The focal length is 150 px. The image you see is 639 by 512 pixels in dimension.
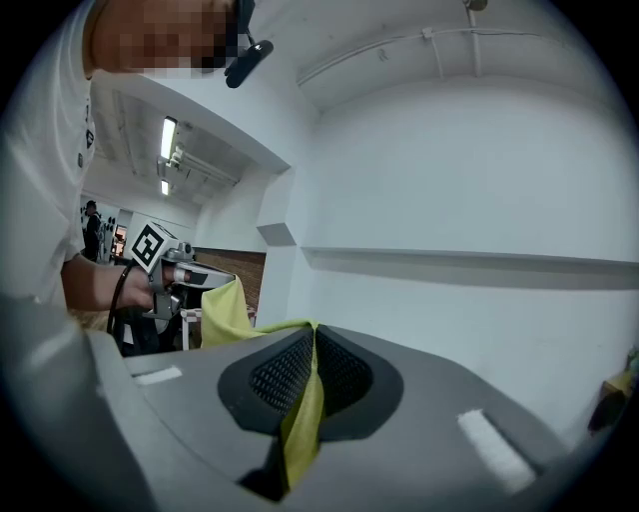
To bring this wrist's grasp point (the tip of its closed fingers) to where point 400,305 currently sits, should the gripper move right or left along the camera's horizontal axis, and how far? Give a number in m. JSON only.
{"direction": "right", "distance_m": 0.494}

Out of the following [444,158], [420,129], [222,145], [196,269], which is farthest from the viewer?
[222,145]

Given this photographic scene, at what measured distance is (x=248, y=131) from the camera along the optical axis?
828 millimetres

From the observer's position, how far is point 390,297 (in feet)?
2.758

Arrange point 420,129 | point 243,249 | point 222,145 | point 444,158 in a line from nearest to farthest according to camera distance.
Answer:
point 444,158 → point 420,129 → point 243,249 → point 222,145

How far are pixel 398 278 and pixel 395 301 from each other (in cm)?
13.8

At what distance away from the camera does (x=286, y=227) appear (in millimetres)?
1070

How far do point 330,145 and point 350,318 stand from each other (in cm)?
144.0

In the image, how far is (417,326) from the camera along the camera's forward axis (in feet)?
2.335

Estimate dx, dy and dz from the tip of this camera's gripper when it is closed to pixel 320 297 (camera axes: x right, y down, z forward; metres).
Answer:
(0.033, 0.280, 1.038)

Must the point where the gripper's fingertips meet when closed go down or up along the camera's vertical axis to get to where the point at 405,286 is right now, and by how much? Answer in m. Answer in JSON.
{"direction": "down", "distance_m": 0.133}

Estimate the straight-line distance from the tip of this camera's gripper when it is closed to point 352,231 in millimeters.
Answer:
851

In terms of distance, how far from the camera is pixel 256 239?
1700 millimetres

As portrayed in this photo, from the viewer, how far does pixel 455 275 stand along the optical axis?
2.105ft

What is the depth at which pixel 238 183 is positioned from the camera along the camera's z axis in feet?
8.680

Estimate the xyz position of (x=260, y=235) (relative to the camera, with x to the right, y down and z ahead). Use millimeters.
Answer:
(-658, -218, 1657)

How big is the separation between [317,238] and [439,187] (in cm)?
82.0

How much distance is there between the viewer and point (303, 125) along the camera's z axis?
4.011 feet

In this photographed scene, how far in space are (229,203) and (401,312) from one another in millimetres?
3252

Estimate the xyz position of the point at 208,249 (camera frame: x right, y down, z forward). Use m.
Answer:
(-2.673, -0.125, 3.220)

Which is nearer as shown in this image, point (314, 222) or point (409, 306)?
point (409, 306)

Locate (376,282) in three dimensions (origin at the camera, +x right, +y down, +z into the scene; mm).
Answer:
(375, 177, 913)

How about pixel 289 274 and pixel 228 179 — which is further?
pixel 228 179

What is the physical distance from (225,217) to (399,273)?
9.983ft

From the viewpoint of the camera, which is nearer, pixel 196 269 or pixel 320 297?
pixel 196 269

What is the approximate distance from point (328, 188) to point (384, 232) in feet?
1.869

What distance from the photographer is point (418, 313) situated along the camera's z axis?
0.724 meters
